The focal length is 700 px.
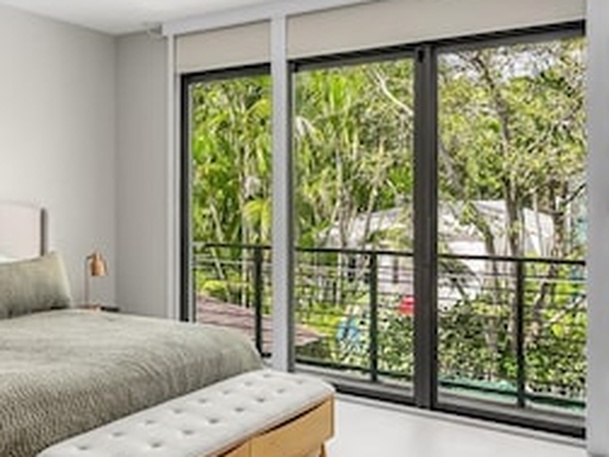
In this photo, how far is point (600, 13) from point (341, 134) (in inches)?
80.9

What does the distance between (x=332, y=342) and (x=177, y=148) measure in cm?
184

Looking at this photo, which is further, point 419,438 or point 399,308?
point 399,308

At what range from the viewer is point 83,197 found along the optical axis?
5.27 metres

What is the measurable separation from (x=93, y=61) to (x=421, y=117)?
2667 millimetres

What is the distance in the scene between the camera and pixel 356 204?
5135mm

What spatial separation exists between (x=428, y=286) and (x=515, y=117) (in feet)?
4.66

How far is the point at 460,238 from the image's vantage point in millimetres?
4744

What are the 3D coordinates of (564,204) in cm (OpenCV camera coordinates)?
(168, -16, 467)

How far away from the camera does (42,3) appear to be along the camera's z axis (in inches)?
181

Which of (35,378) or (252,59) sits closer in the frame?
(35,378)

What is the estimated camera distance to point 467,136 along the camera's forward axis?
4843 millimetres

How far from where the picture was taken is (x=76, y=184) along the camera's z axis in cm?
521

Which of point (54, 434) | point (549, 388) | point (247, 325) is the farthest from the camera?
point (247, 325)

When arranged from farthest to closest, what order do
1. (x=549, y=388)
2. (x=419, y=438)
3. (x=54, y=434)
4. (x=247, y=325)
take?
(x=247, y=325)
(x=549, y=388)
(x=419, y=438)
(x=54, y=434)

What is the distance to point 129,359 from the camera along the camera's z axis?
291 centimetres

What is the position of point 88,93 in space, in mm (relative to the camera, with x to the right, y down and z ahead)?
(-1681, -1047, 5267)

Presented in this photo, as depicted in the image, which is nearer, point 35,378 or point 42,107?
point 35,378

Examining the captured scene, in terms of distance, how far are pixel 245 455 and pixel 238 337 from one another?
90 cm

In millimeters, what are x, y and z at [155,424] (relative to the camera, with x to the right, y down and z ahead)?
(-564, 732, 2604)

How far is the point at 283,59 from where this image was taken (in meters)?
4.62

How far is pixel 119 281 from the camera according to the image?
553 centimetres

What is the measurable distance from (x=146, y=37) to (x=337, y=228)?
6.92 feet
